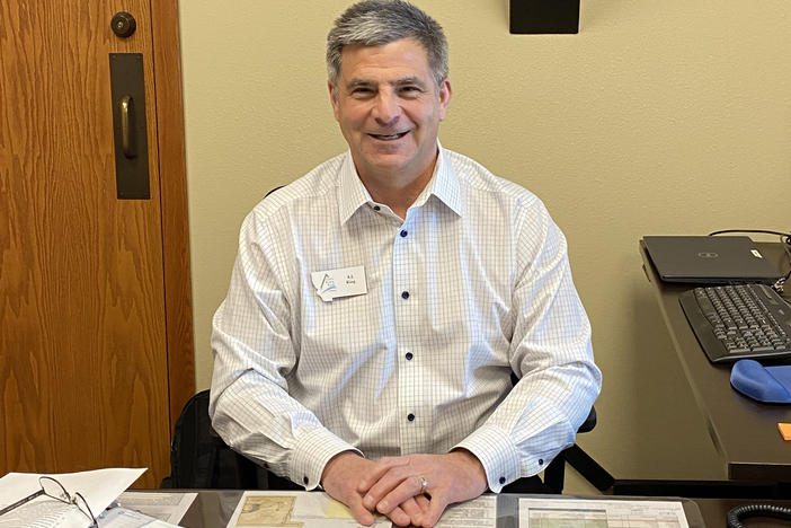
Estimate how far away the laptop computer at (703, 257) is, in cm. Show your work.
Opposite edges: (648, 259), (780, 260)
True size ≈ 29.3 cm
Size in the image = √((780 − 648)² + (260 − 259)²) = 132 px
Focal length ≈ 980 px
Depth = focal length × true size ÷ size in the image = 980 × 29.3 ÷ 132 = 217.5 cm
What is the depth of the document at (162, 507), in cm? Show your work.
Opposite edges: (117, 500), (194, 501)
True size ≈ 10.3 cm
Size in the image = √((194 − 117)² + (501 − 500)²) = 77 px
Depth = focal length × true size ÷ size in the image = 980 × 10.3 ÷ 77 = 131.1 cm
